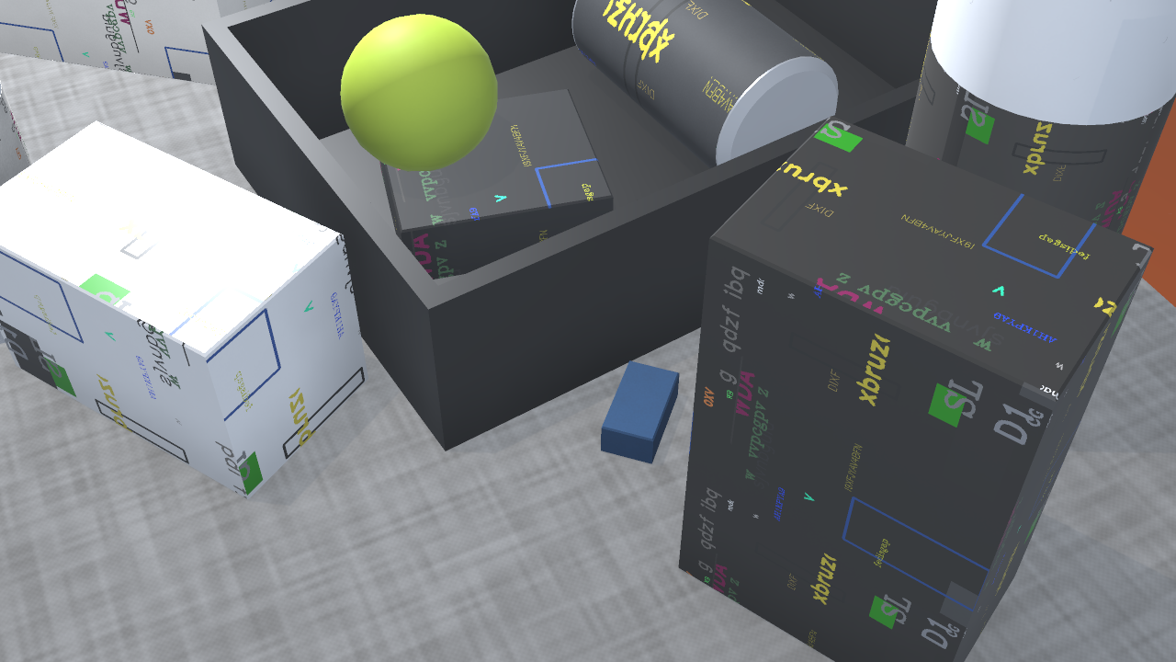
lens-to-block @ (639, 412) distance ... 48.4 centimeters
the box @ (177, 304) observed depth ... 43.4 centimeters
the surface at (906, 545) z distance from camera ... 37.0 centimeters
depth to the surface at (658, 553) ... 45.8 centimeters
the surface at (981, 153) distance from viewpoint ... 40.2 centimeters
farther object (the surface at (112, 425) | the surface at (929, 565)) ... the surface at (112, 425)
